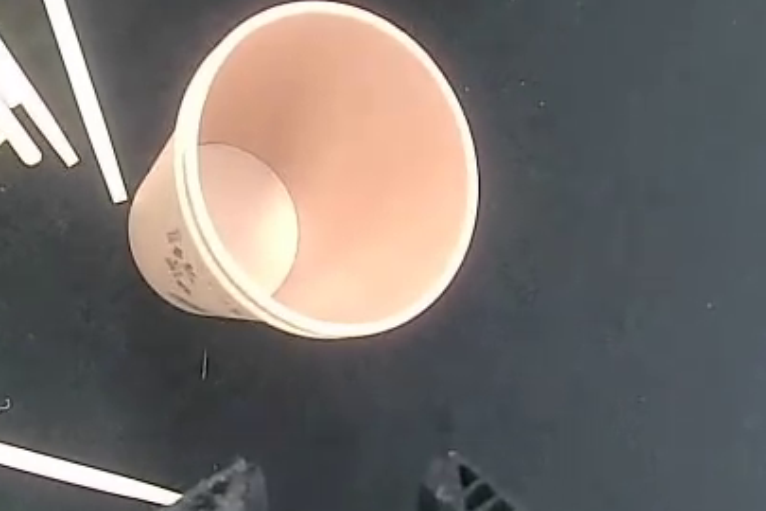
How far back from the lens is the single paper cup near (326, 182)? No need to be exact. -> Around 10 in.
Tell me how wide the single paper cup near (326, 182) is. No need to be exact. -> I'd put it at 3 in.
